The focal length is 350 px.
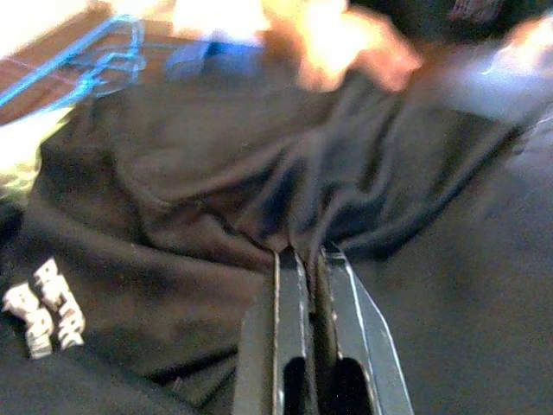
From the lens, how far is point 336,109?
142 mm

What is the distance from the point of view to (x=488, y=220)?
0.111m

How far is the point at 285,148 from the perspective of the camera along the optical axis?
0.111 m

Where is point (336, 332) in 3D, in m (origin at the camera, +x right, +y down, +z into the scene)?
(0.011, 0.023, 0.065)

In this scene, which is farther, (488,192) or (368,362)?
(488,192)

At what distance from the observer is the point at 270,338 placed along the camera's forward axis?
6.4 centimetres

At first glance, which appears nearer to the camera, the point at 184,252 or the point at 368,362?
the point at 368,362

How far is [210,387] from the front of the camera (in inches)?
3.66

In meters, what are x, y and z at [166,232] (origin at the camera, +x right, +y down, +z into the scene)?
(-0.038, 0.008, 0.118)

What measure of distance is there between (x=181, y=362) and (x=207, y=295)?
20 mm

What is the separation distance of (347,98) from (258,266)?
0.090 m

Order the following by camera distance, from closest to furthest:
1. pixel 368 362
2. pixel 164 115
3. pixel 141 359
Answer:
1. pixel 368 362
2. pixel 141 359
3. pixel 164 115

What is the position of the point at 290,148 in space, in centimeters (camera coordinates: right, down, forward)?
(0.4, -1.8, 11.0)

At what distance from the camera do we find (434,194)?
0.115 metres

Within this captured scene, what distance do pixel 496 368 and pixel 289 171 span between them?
2.92 inches

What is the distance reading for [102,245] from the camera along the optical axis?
0.121 meters

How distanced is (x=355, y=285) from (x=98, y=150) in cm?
11.7

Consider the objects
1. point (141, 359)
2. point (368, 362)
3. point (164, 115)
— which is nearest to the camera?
point (368, 362)

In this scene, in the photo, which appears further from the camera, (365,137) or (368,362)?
(365,137)

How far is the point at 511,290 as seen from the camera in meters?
0.097

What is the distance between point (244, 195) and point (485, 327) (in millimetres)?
77

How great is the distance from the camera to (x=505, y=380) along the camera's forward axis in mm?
83

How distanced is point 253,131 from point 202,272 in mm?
55
